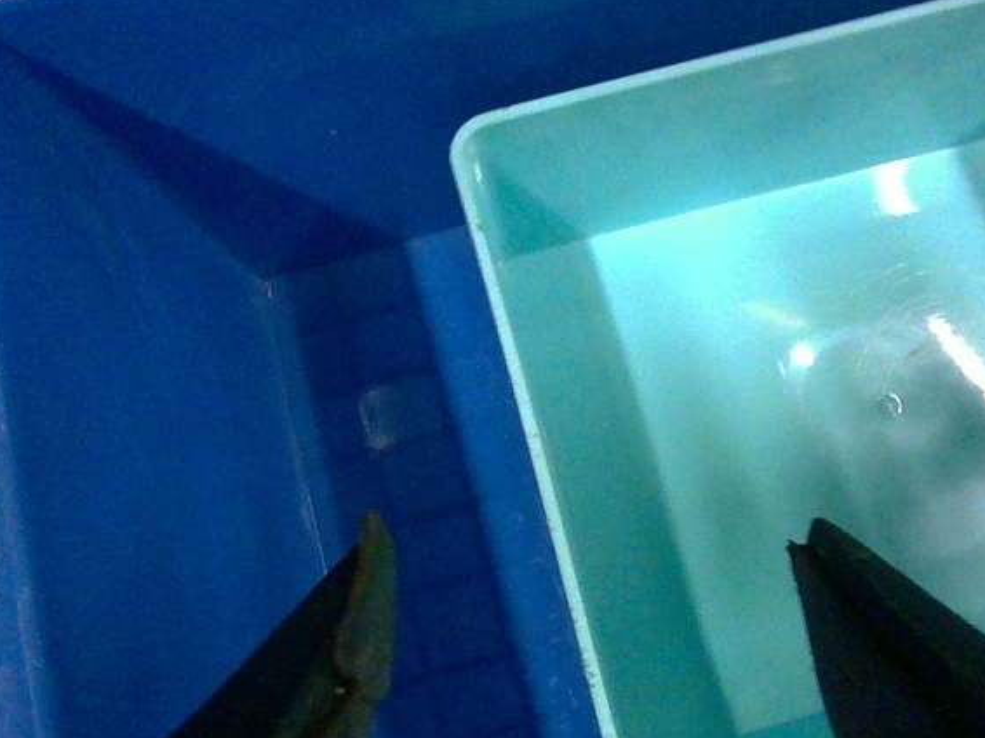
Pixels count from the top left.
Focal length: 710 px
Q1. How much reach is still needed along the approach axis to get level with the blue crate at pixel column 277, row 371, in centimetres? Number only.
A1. 19.5

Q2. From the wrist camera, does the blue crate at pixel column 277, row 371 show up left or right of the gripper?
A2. left

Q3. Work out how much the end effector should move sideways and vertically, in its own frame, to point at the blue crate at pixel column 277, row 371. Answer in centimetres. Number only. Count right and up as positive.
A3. -11.9, -7.6

